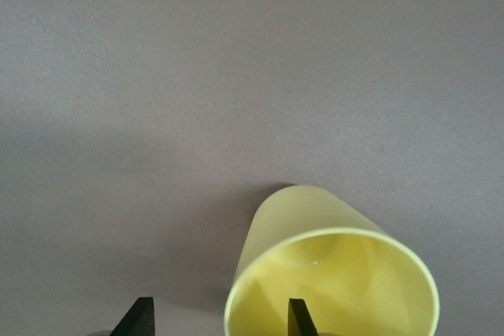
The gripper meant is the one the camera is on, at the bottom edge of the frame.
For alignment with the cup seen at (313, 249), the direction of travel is right.
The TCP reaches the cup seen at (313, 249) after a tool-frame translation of 5.0 cm to the right, 3.6 cm up and 1.5 cm forward.
